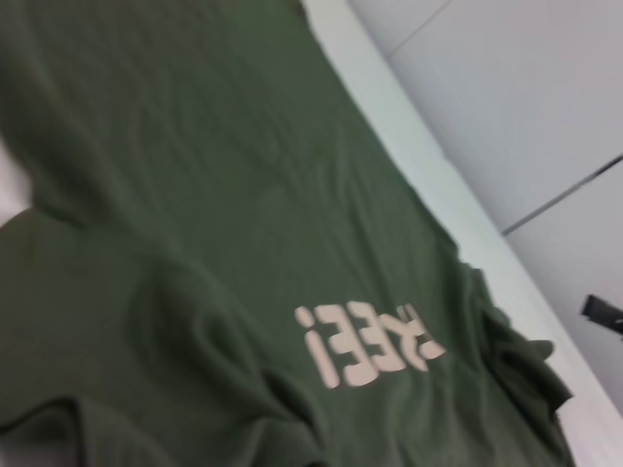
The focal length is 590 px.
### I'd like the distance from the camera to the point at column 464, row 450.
I'd estimate 15.5 inches.

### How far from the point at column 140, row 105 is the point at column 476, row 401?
I get 12.5 inches.

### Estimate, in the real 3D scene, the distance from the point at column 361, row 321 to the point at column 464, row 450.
Looks like 4.3 inches.

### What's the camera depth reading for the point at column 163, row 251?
Looks like 10.8 inches.

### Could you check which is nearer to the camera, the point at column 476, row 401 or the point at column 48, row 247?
Closer: the point at column 48, row 247

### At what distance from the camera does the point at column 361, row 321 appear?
It's about 15.5 inches away.

